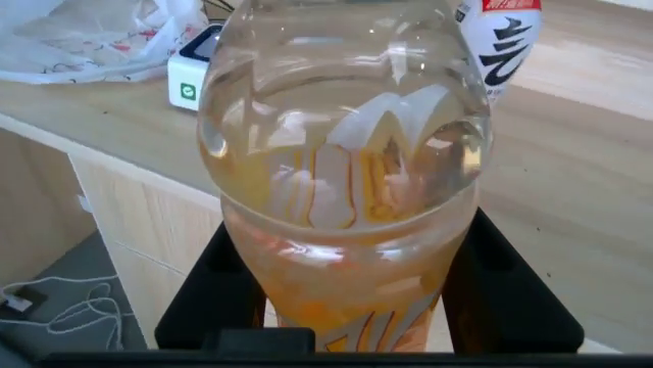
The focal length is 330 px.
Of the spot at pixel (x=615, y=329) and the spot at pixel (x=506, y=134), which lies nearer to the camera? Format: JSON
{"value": "spot at pixel (x=615, y=329)"}
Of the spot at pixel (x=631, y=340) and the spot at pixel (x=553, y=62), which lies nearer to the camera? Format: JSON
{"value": "spot at pixel (x=631, y=340)"}
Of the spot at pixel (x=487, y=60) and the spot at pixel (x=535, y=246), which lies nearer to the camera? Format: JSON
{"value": "spot at pixel (x=487, y=60)"}
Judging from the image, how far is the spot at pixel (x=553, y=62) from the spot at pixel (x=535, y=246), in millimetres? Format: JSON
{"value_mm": 396}
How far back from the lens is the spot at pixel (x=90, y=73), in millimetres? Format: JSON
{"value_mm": 380}
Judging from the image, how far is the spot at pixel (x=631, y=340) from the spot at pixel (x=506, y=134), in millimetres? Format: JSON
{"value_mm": 265}
